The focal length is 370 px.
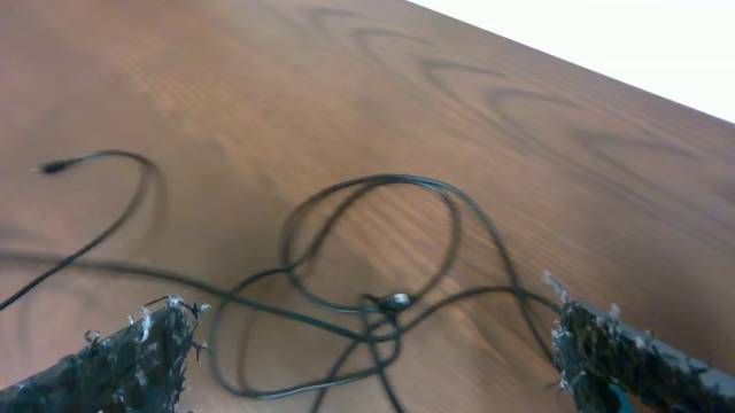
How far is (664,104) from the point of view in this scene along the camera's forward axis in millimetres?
402

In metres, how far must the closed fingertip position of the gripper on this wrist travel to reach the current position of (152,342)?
0.049

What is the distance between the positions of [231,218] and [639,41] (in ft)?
1.514

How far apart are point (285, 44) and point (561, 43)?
351 mm

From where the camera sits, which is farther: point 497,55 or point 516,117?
point 497,55

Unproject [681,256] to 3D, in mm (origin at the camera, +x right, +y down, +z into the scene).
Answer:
(273, 45, 316)

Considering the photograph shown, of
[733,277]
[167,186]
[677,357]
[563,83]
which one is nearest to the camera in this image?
[677,357]

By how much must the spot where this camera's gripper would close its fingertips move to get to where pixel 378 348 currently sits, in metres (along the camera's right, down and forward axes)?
(0.012, 0.081, 0.204)

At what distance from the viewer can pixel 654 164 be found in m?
0.365

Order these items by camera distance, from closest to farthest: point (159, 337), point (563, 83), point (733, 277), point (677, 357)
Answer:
point (677, 357)
point (159, 337)
point (733, 277)
point (563, 83)

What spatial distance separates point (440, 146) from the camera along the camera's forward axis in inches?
15.67

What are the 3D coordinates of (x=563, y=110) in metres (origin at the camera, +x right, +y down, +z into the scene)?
(0.221, -0.104, 0.409)

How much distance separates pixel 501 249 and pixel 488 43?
0.951 ft

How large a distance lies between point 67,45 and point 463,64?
575 millimetres

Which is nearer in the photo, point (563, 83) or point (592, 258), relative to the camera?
point (592, 258)

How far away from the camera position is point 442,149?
0.395 m

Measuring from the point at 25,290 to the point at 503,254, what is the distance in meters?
0.446

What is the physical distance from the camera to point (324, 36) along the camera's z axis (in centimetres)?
51.1

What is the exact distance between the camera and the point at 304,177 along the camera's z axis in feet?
1.284

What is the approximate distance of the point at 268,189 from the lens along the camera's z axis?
1.267ft

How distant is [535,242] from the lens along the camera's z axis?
1.095ft

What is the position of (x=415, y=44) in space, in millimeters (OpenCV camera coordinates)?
(67, -210, 487)

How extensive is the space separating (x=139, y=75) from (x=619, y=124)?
593 millimetres

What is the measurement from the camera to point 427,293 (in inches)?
12.54

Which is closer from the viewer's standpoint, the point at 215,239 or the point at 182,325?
the point at 182,325

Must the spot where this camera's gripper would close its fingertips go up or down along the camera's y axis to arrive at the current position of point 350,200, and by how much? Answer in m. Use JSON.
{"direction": "up", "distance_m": 0.039}

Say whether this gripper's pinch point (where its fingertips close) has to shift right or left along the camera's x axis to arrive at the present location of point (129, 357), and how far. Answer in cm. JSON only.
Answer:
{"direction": "left", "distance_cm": 4.8}
